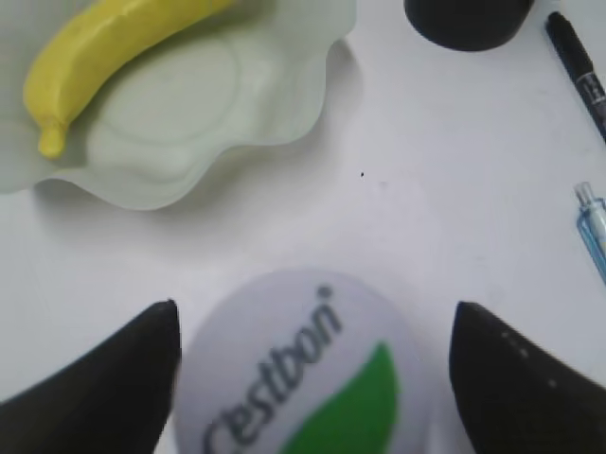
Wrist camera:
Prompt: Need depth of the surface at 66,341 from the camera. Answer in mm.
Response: 219 millimeters from the camera.

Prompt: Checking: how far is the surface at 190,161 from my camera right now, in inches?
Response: It's 9.9 inches away.

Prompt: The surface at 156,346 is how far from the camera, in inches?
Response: The depth is 4.1 inches.

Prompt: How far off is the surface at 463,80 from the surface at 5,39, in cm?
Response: Straight line: 25.7 centimeters.

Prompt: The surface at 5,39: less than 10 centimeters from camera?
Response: no

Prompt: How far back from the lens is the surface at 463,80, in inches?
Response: Estimated at 10.8 inches.

